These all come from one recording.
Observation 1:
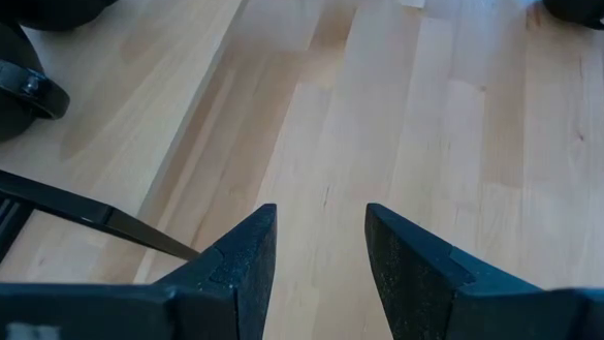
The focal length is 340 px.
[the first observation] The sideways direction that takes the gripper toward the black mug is left.
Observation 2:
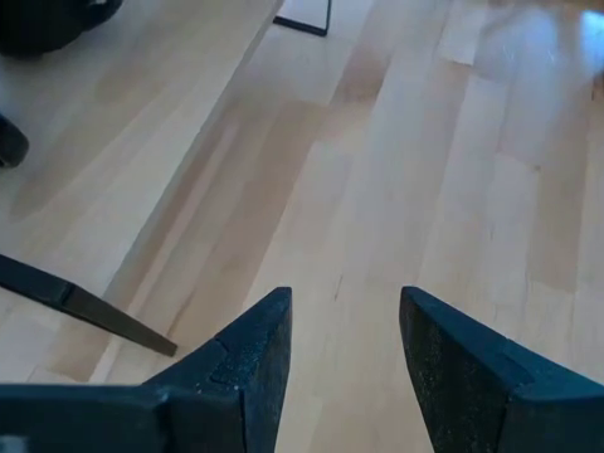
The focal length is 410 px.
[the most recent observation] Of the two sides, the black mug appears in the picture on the left.
